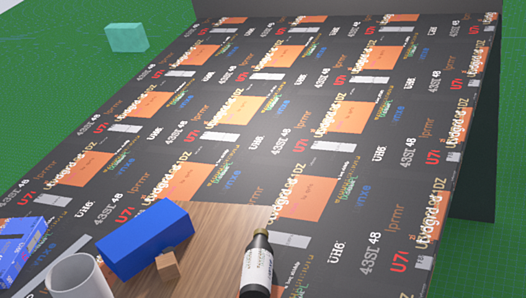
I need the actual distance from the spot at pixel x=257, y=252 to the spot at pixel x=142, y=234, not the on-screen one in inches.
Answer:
roughly 9.9 inches
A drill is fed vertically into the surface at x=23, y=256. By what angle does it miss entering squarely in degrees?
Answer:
roughly 90°
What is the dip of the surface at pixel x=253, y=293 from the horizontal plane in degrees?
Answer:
roughly 88°
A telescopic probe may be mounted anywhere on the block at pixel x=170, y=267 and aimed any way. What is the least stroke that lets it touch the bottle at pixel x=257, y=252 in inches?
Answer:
roughly 5.2 inches
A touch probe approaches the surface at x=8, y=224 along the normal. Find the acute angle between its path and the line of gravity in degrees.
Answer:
roughly 0°
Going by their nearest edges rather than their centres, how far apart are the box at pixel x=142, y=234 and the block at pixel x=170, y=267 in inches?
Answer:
roughly 1.2 inches
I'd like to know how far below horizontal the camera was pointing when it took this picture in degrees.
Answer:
roughly 34°
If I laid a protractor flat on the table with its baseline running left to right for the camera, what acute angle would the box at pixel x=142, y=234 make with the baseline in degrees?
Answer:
roughly 41°
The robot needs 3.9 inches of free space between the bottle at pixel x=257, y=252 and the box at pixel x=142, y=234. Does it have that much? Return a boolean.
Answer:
true
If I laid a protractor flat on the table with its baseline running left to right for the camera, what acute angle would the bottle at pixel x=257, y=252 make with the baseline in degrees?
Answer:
roughly 86°
